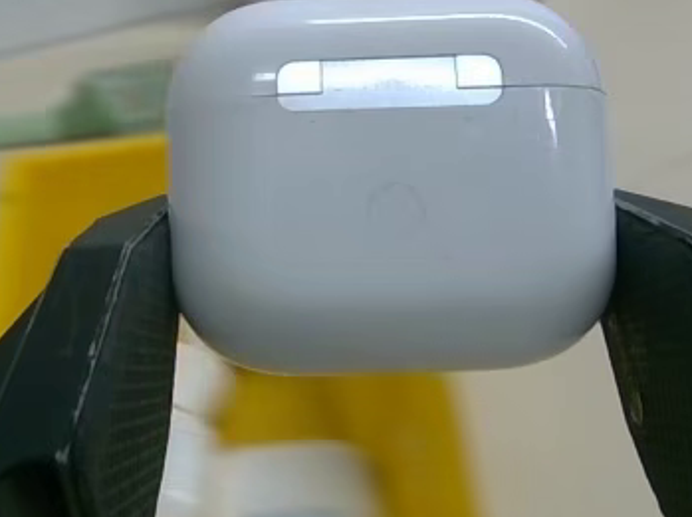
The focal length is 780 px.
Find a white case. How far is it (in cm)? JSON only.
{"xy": [391, 183], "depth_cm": 8.8}
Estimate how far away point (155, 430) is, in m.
0.08
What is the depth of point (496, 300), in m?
0.09
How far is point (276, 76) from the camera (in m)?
0.09
